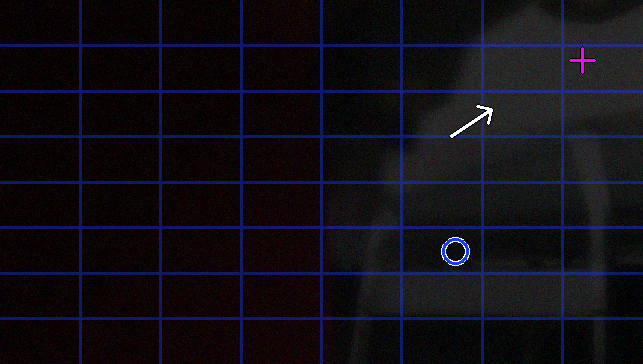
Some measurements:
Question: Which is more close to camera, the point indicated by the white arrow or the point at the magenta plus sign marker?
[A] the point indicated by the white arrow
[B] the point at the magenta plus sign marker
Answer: B

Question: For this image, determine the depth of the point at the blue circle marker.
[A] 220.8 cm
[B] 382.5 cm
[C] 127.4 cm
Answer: A

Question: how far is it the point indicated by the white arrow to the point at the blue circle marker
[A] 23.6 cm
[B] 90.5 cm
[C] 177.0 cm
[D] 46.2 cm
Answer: C

